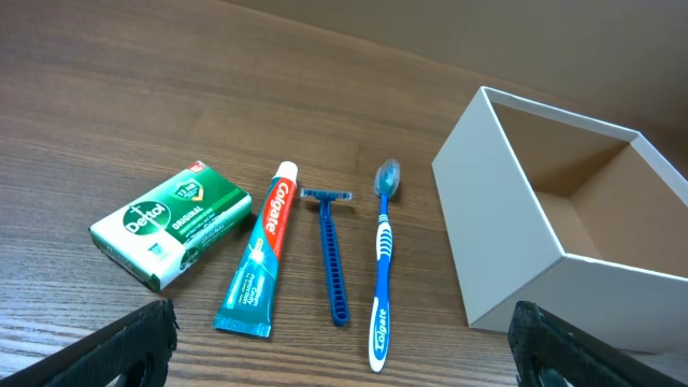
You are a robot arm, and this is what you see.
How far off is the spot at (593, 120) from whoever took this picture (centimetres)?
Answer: Approximately 34.4 cm.
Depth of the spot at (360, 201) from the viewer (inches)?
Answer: Its depth is about 12.7 in.
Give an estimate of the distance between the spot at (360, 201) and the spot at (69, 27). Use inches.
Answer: I get 14.7 in.
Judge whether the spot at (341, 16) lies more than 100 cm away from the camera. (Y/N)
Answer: N
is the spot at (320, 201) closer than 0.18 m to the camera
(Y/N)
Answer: N
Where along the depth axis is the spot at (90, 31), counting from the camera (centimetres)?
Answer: 38.6 cm, roughly.
